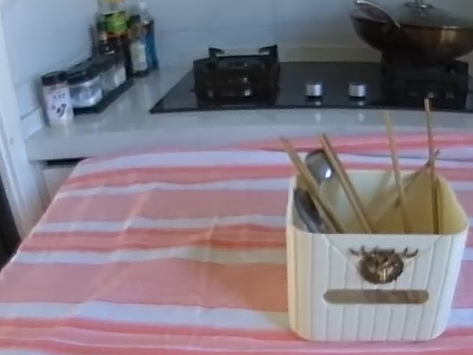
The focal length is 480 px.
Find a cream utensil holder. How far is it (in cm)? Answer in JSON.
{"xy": [389, 284], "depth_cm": 40.6}
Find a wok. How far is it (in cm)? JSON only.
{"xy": [415, 30], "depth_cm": 85.1}
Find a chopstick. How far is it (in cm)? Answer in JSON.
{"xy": [385, 113], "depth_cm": 84.9}
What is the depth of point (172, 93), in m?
1.02
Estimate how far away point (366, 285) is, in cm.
40.9
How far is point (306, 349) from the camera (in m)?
0.45
